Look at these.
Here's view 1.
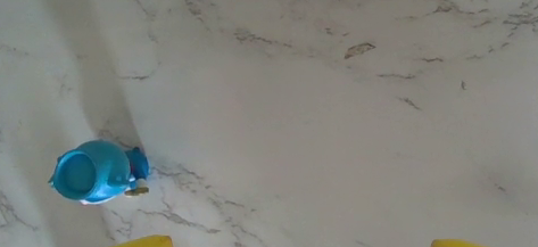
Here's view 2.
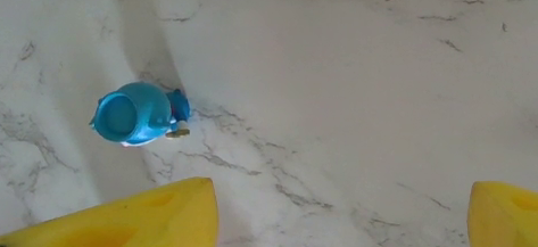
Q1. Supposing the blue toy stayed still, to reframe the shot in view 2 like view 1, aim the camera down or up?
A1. Up.

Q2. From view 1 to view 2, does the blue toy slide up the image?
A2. Yes.

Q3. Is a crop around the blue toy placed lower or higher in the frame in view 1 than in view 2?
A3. Lower.

